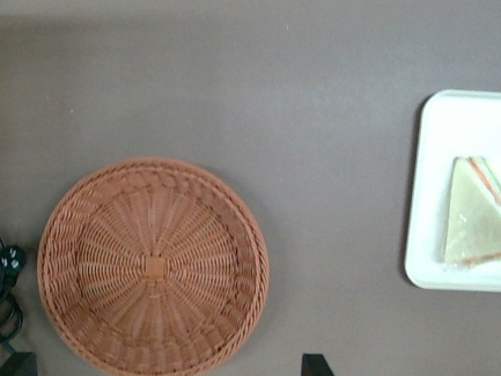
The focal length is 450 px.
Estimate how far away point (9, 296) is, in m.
0.620
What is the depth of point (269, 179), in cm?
60.4
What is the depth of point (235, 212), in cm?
55.3
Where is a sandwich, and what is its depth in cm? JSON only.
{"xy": [487, 229], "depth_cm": 61.0}
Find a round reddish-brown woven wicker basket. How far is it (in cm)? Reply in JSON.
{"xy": [153, 256], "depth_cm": 60.3}
